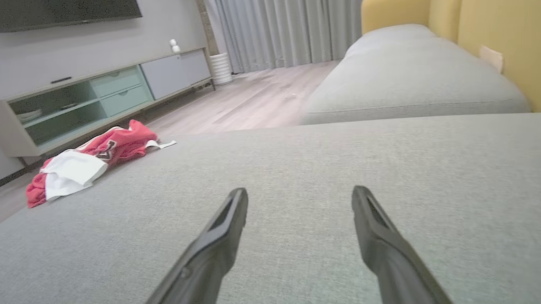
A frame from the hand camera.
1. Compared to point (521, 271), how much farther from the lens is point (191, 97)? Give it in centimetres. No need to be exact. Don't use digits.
Three hundred thirteen centimetres.
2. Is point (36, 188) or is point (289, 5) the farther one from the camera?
Point (289, 5).
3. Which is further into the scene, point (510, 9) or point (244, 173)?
Point (510, 9).
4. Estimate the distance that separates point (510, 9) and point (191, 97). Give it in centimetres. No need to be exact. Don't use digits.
Three hundred seven centimetres.
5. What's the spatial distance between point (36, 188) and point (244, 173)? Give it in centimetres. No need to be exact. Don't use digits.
Thirty-nine centimetres.
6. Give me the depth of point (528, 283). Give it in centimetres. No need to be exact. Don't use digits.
Fourteen centimetres.
